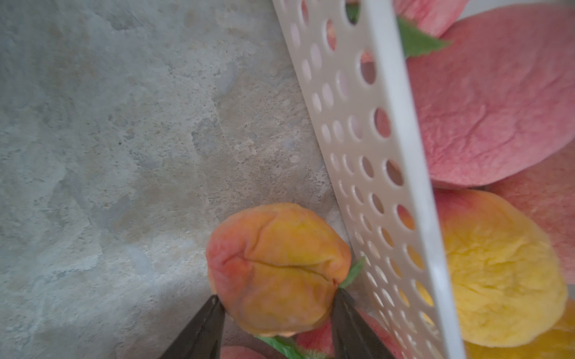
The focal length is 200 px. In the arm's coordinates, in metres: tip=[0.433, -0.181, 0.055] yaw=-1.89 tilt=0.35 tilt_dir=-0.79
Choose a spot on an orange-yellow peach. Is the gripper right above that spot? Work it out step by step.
Orange-yellow peach: at (278, 257)
Where the gripper would land: (281, 299)
Offset right in the picture ≈ -0.002 m
Offset up in the picture ≈ 0.025 m
Picture right, in the arm's axes = (cos(yaw), sin(yaw)) = (cos(-1.89), sin(-1.89)) = (-0.314, -0.949)
Picture up, in the arm's axes = (-sin(yaw), cos(yaw)) = (0.949, -0.314)
Move = offset right * picture right + offset up * picture up = -0.002 * (-0.314, -0.949) + 0.025 * (0.949, -0.314) = (0.024, -0.006) m
New position = tip + move = (0.433, -0.181) + (0.024, -0.006) = (0.457, -0.187) m
Length of the move = sqrt(0.024^2 + (-0.006)^2) = 0.025 m
Lined up (within 0.02 m)? 0.025 >= 0.02, so no
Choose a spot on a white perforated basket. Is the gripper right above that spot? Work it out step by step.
White perforated basket: at (376, 165)
Where the gripper would land: (281, 299)
Offset right in the picture ≈ 0.027 m
Offset up in the picture ≈ 0.061 m
Picture right, in the arm's axes = (cos(yaw), sin(yaw)) = (cos(-1.89), sin(-1.89)) = (-0.314, -0.949)
Picture up, in the arm's axes = (-sin(yaw), cos(yaw)) = (0.949, -0.314)
Move = offset right * picture right + offset up * picture up = 0.027 * (-0.314, -0.949) + 0.061 * (0.949, -0.314) = (0.049, -0.045) m
New position = tip + move = (0.433, -0.181) + (0.049, -0.045) = (0.482, -0.226) m
Length of the move = sqrt(0.049^2 + (-0.045)^2) = 0.067 m
Lined up (within 0.02 m)? 0.067 >= 0.02, so no
